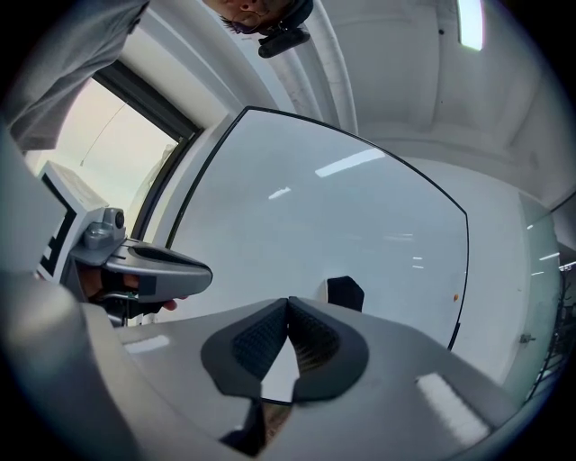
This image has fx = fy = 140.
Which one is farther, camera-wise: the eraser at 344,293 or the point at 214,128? The point at 214,128
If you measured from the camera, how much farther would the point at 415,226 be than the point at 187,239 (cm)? 6.0 cm
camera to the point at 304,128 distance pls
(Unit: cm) 39.7 cm
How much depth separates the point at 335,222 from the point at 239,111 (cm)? 21.2 cm
